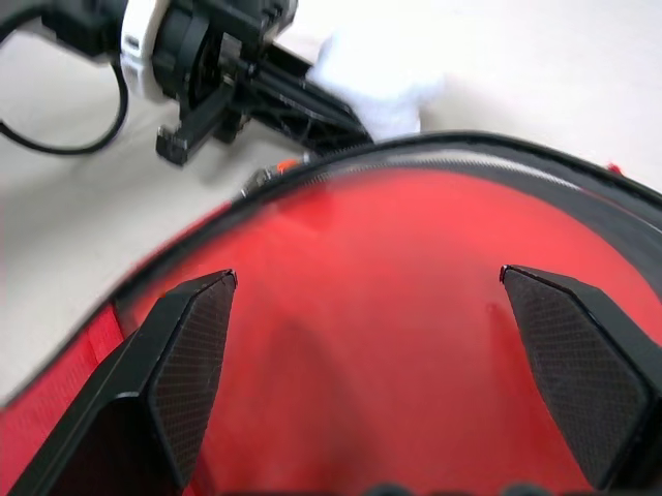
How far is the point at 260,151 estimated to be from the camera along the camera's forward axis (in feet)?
0.714

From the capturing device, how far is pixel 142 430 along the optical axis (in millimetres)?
61

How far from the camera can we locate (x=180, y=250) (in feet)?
0.448

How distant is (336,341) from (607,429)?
0.193 ft

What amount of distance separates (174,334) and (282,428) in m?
0.037

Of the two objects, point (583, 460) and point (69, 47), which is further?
point (69, 47)

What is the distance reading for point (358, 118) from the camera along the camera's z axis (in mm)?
180

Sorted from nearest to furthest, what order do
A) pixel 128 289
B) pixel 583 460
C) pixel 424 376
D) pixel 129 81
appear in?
pixel 583 460
pixel 424 376
pixel 128 289
pixel 129 81

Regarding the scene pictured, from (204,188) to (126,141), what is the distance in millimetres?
72

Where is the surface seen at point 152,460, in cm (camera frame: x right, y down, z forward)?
(-2.7, 3.4, 6.4)

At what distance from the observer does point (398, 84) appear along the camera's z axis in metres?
0.178

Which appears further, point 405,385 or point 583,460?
point 405,385

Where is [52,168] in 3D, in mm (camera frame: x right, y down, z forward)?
(-152, -44, 225)

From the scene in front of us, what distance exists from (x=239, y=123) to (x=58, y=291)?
10.7cm

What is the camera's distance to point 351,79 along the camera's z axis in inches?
6.99

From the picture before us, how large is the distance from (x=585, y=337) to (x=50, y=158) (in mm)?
267

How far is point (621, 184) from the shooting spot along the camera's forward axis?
0.472ft

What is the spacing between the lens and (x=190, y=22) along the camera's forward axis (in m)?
0.158

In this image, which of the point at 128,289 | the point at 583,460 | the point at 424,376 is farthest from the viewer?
the point at 128,289

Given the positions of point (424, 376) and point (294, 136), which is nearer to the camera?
point (424, 376)

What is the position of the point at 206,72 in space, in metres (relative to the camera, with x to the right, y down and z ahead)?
(-0.050, -0.073, 0.170)

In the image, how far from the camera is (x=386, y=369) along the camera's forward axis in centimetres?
9.9

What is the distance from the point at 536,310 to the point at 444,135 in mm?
91
